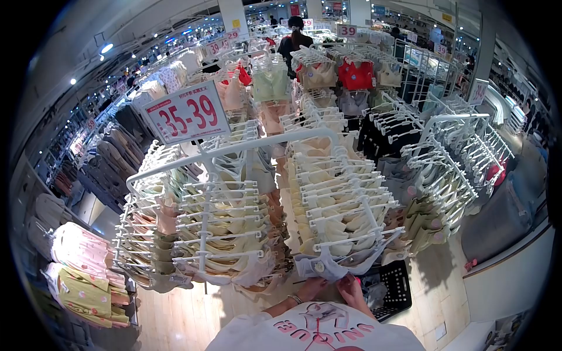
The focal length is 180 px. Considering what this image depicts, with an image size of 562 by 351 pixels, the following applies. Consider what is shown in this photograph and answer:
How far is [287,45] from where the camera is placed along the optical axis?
1547 mm

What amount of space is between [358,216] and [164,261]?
71.1cm

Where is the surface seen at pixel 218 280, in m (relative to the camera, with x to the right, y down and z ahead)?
(-0.198, 0.297, 0.457)

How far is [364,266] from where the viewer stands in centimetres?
47.7

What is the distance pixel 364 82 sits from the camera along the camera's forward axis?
50.70 inches

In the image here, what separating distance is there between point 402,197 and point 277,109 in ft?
4.15

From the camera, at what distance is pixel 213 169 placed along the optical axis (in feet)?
1.74

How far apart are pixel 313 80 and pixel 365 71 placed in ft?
1.66

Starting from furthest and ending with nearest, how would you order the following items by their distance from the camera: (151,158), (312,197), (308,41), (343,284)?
(308,41)
(151,158)
(343,284)
(312,197)

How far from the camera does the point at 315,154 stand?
2.401ft

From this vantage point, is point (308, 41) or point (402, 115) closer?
point (402, 115)

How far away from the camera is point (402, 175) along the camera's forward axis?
0.58m

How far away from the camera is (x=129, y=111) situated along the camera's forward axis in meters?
1.99

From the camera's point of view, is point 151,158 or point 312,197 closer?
point 312,197

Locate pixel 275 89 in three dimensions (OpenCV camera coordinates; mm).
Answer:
(-71, -680, 1209)

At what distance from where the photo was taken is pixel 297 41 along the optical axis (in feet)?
4.84

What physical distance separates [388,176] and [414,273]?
1.29m

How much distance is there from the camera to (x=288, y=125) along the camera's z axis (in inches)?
29.36

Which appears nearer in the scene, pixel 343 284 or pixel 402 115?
pixel 343 284

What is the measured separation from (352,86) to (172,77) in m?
3.49

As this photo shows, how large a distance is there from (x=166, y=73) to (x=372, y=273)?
4.57m

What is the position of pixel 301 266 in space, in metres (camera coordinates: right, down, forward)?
(0.052, 0.268, 0.525)

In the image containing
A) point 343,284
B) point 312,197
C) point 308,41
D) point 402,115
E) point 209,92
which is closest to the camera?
point 209,92
